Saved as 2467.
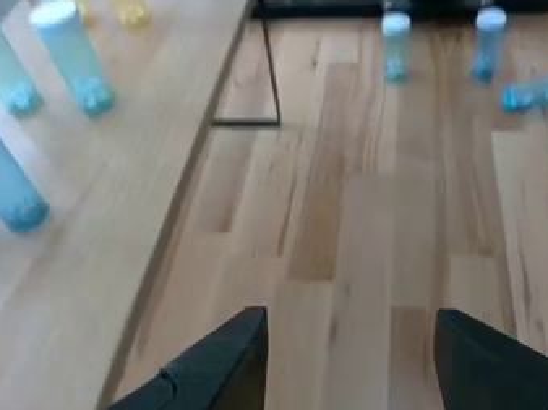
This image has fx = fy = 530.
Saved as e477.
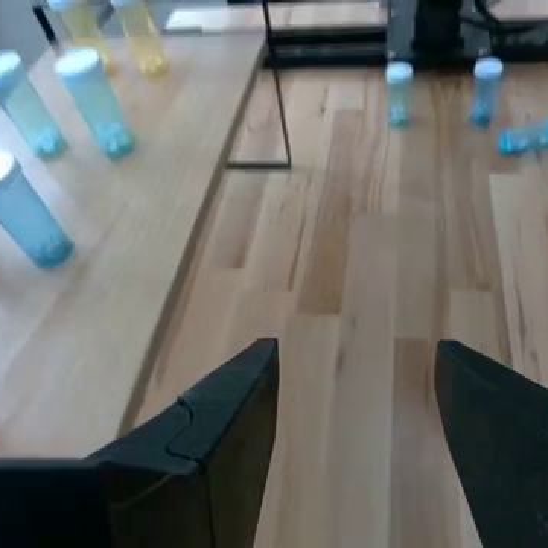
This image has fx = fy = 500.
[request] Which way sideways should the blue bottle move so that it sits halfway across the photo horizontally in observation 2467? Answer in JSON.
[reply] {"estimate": "right"}
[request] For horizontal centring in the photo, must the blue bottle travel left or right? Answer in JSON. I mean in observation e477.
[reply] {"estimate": "right"}
